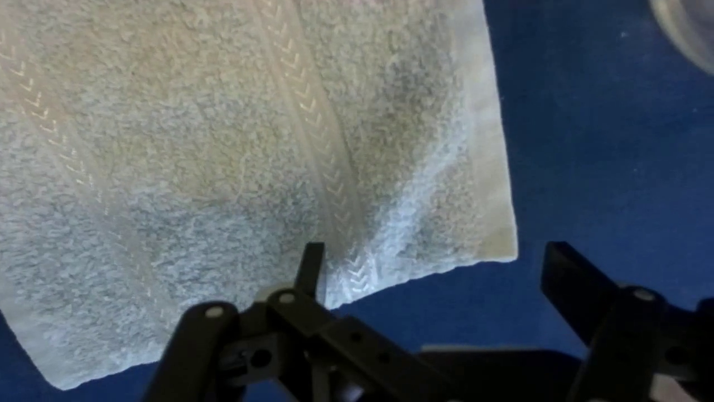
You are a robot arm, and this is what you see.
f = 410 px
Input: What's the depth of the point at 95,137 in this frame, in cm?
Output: The point at 95,137 sits about 15.5 cm away.
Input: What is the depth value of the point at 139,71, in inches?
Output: Maybe 5.7 in.
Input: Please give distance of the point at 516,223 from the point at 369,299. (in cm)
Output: I'd say 7.1 cm.
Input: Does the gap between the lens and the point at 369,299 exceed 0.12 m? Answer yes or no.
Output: yes
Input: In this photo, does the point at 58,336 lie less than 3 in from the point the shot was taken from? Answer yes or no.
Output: no
